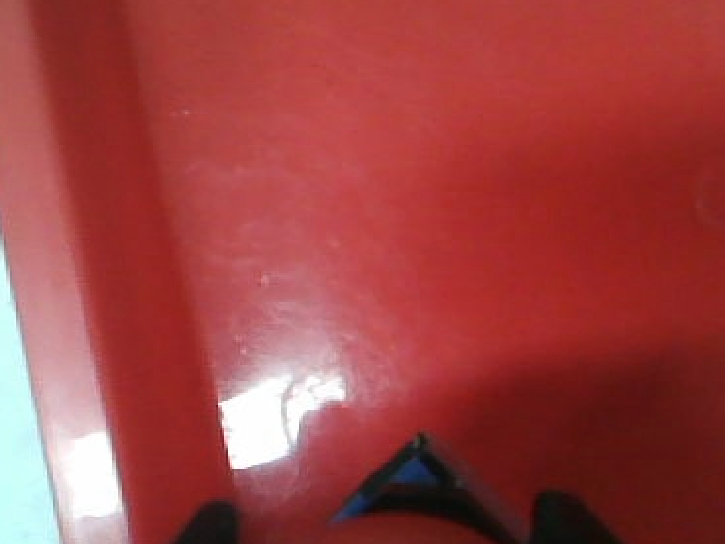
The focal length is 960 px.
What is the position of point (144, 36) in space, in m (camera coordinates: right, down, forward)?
(-0.044, -0.048, 0.202)

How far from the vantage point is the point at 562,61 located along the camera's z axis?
0.20 meters

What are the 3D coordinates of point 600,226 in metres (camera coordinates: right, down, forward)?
(0.049, -0.009, 0.198)

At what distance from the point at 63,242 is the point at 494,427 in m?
0.09

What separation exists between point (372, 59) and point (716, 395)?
0.10m

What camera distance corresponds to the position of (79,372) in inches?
6.51

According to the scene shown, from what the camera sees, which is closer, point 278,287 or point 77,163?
point 77,163

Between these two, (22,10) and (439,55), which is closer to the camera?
(22,10)

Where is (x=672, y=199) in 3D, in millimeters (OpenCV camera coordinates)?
(64, -15, 198)

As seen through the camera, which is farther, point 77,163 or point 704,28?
point 704,28

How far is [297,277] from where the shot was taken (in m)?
0.20

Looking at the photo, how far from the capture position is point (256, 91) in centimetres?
20.2

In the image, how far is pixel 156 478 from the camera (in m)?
0.17

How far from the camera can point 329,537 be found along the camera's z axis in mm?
92

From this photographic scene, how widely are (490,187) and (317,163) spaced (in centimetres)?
3.6

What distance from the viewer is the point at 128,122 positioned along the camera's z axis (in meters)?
0.19

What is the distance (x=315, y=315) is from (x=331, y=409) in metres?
0.02

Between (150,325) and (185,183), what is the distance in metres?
0.03

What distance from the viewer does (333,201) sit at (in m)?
0.20

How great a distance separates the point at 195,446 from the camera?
7.28 inches

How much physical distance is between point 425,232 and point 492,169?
0.02 meters
